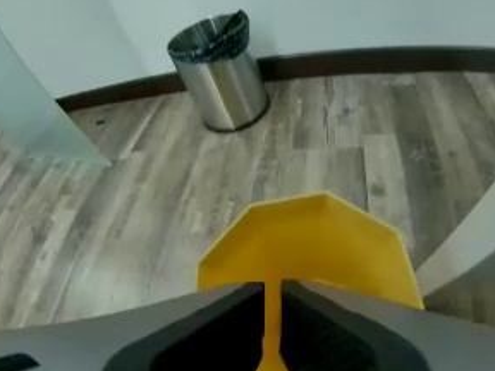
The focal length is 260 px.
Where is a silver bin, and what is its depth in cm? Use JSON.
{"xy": [219, 71], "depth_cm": 66.3}
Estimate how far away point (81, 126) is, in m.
1.064
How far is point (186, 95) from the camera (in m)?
1.010
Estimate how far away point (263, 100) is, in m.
0.825
